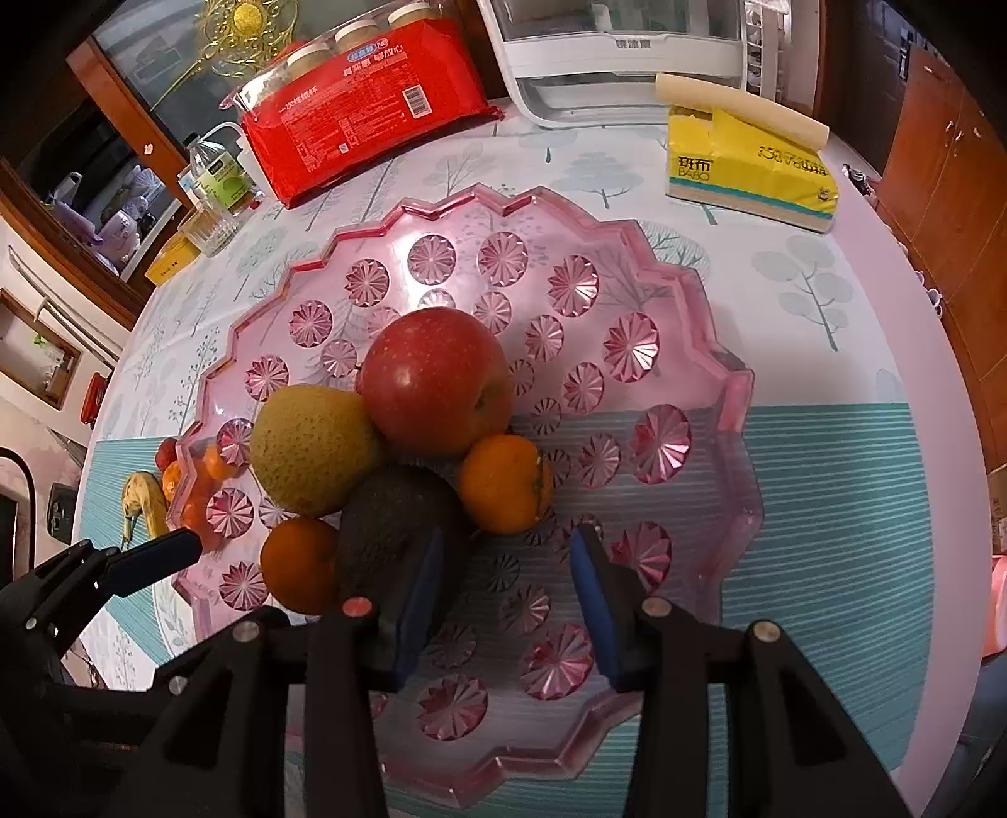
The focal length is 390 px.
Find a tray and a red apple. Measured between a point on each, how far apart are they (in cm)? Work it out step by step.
Tray: at (630, 396), depth ≈ 14.8 cm
Red apple: at (435, 379), depth ≈ 14.0 cm
Gap across the image ≈ 7.6 cm
Depth gap = 14.8 − 14.0 = 0.8 cm
Straight-line distance = √(gap across the image² + depth gap²) = √(7.6² + 0.8²) = 7.6 cm
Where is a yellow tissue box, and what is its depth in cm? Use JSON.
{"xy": [722, 160], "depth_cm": 18.3}
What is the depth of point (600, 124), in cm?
29.6
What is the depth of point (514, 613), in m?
0.14
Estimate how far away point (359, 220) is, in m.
0.32
